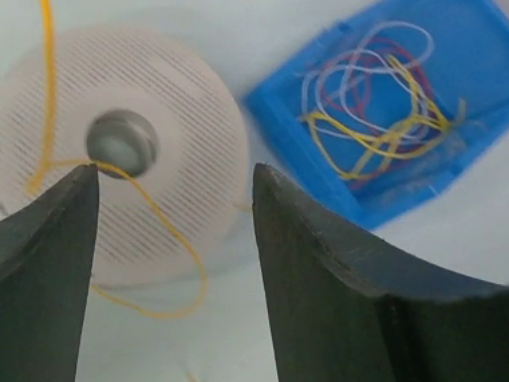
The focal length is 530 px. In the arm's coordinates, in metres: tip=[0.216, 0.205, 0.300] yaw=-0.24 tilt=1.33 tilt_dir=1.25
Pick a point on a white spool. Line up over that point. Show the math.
White spool: pixel (156, 97)
Spot straight below the gripper: (62, 288)
Error right in the image ≈ 0.052 m
Error up in the image ≈ 0.136 m
Image right, in the arm's axes = (cos(yaw), sin(yaw)) = (cos(-0.24), sin(-0.24)) = (0.971, -0.238)
Image up, in the arm's axes = (-sin(yaw), cos(yaw)) = (0.238, 0.971)
Move = error right × image right + error up × image up = 0.052 × (0.971, -0.238) + 0.136 × (0.238, 0.971) = (0.083, 0.120) m
Goal = tip + move = (0.216, 0.205) + (0.083, 0.120) = (0.299, 0.325) m
Length of the move = √(0.083² + 0.120²) = 0.146 m
Lined up before the move (within 0.02 m)? 0.146 ≥ 0.02, so no
